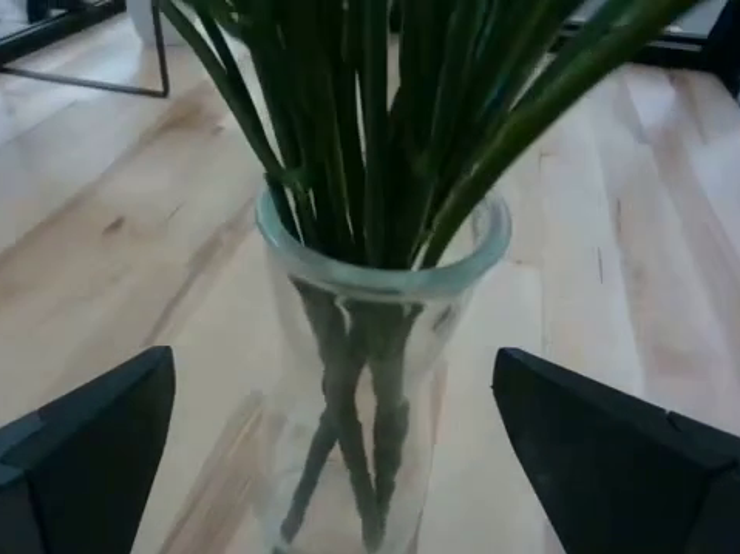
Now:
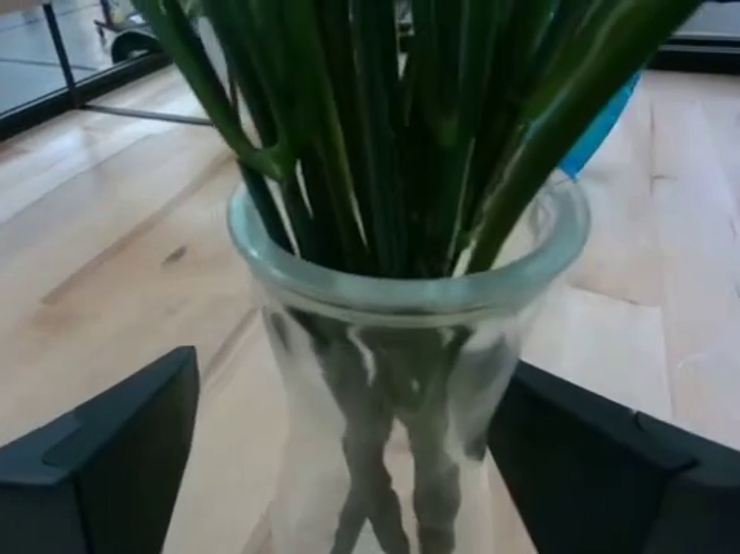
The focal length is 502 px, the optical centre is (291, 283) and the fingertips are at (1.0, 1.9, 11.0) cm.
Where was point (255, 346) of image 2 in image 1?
[202, 308]
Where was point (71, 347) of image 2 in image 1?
[15, 318]
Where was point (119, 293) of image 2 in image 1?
[61, 264]
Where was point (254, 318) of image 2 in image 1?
[193, 283]
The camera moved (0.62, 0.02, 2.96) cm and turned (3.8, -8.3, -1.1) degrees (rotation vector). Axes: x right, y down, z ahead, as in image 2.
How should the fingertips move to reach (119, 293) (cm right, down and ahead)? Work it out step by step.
Same point in image 1: (61, 264)
Lens distortion: small
With the camera's turn undone = (61, 264) rotated by (-3.8, 8.3, 1.1) degrees = (144, 294)
Shift in x = 144 - 119 = 25 px
Pixels from centre = 144 - 291 = -147 px
Depth = (focal length · move right - pixels from centre · move ahead) / shift = (502 · 0.62 - (-147) · 2.96) / 25 = (311.24 - (-435.12)) / 25 = 746.36 / 25 = 29.9 cm
Right of the camera = (x - centre x) · depth / focal length = (119 - 291) · 29.9 / 502 = -10.2 cm
Down from the camera = (y - centre y) · depth / focal length = (293 - 283) · 29.9 / 502 = 0.6 cm
Offset = (right, down, depth) - fingertips = (-10.2, 0.6, 29.9) - (1.0, 1.9, 11.0) = (-11.2, -1.3, 18.9) cm
If I closed now, would that point be between the fingertips? no
